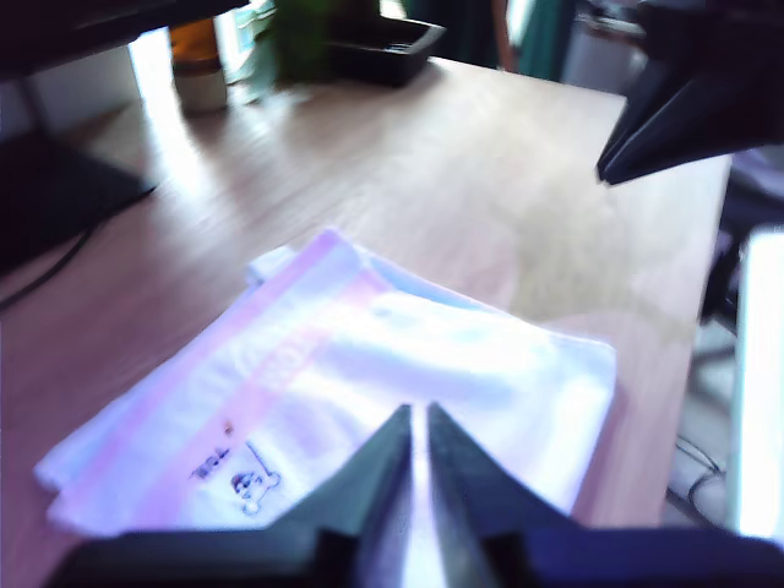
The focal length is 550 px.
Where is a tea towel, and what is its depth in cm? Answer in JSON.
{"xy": [369, 369], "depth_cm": 34.3}
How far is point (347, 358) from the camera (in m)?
0.348
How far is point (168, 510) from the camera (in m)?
0.267
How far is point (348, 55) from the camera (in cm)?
67.0
